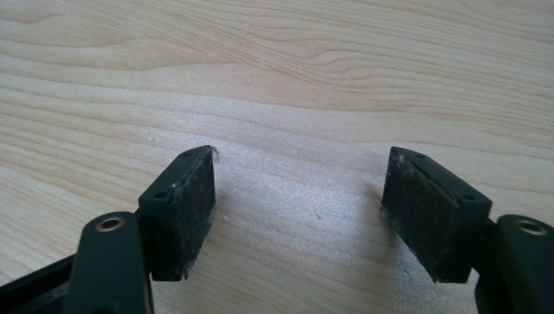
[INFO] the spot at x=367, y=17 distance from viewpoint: 15.7cm
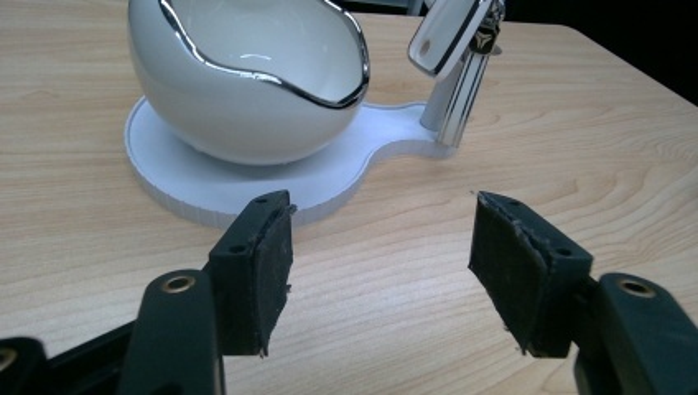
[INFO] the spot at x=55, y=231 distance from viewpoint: 19.0cm
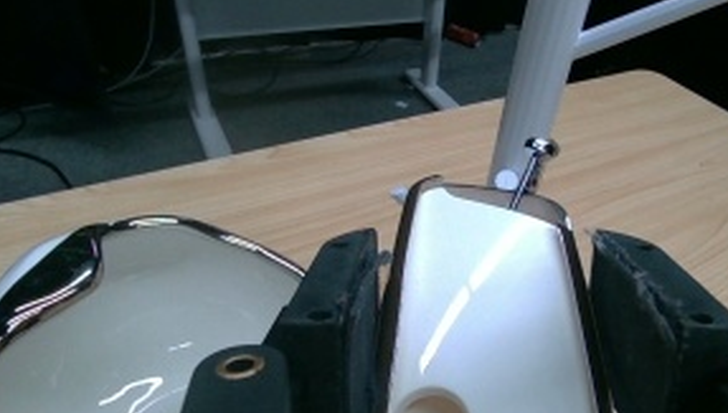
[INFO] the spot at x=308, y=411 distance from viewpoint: 7.4cm
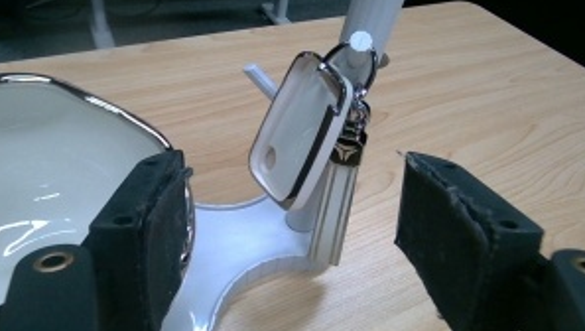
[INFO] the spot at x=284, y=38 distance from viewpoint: 46.4cm
